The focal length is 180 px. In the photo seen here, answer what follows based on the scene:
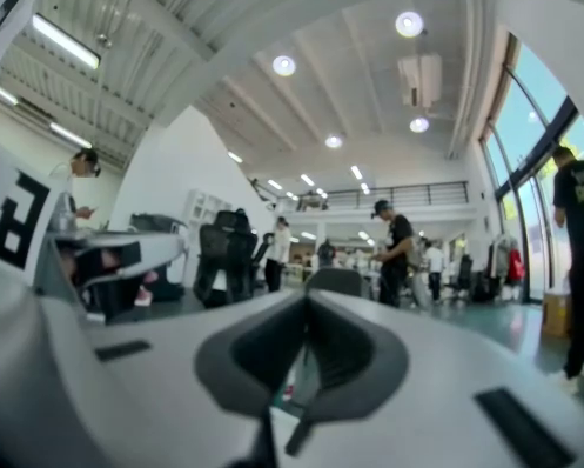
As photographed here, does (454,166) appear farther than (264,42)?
Yes

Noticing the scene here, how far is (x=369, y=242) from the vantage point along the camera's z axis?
6734 millimetres

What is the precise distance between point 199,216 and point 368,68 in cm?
555.0

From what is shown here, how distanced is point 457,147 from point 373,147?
2987 mm

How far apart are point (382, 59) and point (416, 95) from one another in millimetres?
1414

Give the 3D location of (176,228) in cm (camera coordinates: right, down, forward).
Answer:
(-149.4, -3.0, 211.0)

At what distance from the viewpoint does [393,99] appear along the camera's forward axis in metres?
3.917

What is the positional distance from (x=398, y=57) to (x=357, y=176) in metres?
4.323

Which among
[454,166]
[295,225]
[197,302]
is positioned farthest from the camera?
[295,225]

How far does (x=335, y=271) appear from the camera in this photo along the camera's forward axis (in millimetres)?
1202

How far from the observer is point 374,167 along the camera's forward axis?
5625mm

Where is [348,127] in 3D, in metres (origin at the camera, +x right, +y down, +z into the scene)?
(2.095, -3.963, 5.635)

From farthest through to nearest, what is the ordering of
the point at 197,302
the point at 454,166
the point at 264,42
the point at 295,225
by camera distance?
the point at 295,225 → the point at 454,166 → the point at 197,302 → the point at 264,42

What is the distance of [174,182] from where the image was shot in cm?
297.9

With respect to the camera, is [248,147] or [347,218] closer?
[347,218]

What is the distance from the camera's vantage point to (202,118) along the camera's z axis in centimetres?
327.2

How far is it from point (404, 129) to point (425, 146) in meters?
1.004

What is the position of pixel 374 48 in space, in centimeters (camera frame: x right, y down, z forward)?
(195.9, -447.8, 260.0)

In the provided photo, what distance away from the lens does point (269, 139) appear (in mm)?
7244

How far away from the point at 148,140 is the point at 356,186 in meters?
6.474

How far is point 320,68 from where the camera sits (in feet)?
11.853

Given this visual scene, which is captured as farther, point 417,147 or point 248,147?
point 248,147

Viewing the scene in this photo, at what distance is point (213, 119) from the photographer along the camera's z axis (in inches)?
234.59
